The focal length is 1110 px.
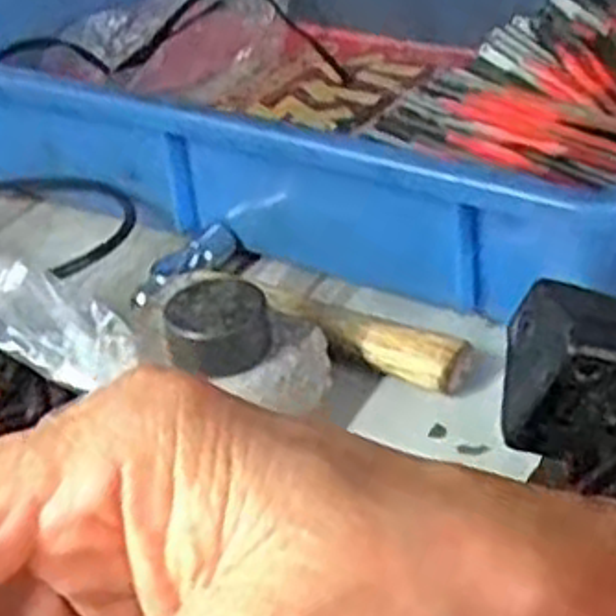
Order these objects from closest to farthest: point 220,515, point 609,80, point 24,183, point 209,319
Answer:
point 220,515
point 209,319
point 609,80
point 24,183

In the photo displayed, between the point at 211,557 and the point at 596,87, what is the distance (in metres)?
0.41

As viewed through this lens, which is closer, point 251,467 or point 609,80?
point 251,467

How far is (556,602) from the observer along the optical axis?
0.17 metres

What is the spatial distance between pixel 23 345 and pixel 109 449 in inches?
10.51

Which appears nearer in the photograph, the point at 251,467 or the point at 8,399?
the point at 251,467

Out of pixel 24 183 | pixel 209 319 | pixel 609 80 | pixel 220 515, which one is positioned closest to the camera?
pixel 220 515

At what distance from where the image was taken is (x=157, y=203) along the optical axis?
1.786 feet

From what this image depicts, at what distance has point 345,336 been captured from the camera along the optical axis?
447mm

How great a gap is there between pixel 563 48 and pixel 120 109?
0.709ft

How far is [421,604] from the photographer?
6.34 inches

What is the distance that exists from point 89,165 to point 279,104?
15.2 centimetres

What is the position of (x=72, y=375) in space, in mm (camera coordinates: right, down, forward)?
(-88, 25, 422)

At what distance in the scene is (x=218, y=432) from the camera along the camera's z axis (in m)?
0.17

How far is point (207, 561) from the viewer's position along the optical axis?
0.17 metres

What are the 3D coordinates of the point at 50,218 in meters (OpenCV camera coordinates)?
(-0.132, -0.046, 0.572)

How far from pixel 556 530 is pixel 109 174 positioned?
41.0 cm

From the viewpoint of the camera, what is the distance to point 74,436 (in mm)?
173

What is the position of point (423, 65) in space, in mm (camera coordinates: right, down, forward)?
(72, -152, 689)

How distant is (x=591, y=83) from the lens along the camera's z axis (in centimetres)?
52.0

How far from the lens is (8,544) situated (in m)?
0.17

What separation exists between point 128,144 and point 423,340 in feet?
0.60

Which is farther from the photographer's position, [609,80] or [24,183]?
[24,183]
